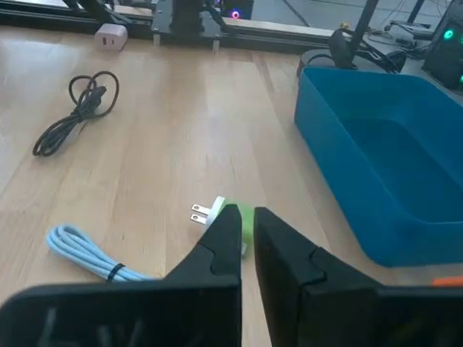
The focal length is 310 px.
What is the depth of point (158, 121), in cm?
37.9
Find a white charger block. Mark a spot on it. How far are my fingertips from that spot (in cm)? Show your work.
Where the fingertips would meet: pixel (258, 224), depth ≈ 10.9 cm
White charger block: pixel (110, 37), depth ≈ 50.9 cm
Ahead = object depth - fingertip depth = 50.9 - 10.9 = 40.0 cm
Right of the fingertips ≈ -20.2 cm
Down from the fingertips ≈ -23.7 cm
Distance = √(ahead² + right² + down²) = √(40.0² + (-20.2)² + (-23.7)²) = 50.7 cm
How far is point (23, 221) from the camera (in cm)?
25.0
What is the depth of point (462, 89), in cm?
298.0
